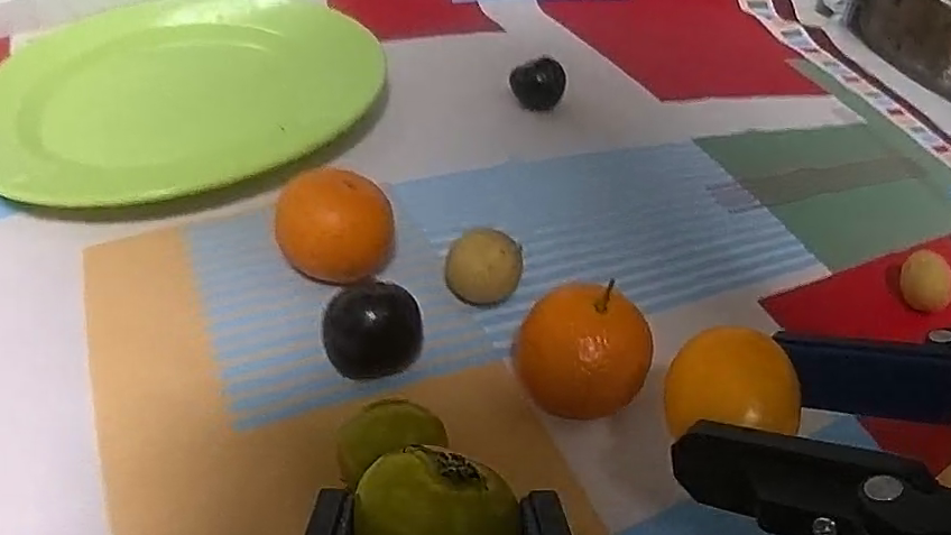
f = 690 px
How wide does the small yellow fruit at x=485, y=265 measure (meters)?
Answer:
About 0.025 m.
closest to cam between the small yellow fruit at x=485, y=265 and the green plate at x=173, y=98?
Answer:
The small yellow fruit.
Let me check the distance from the green plate at x=173, y=98 to the small yellow fruit at x=485, y=265. Report lengths in meters.
Answer:
About 0.200 m.
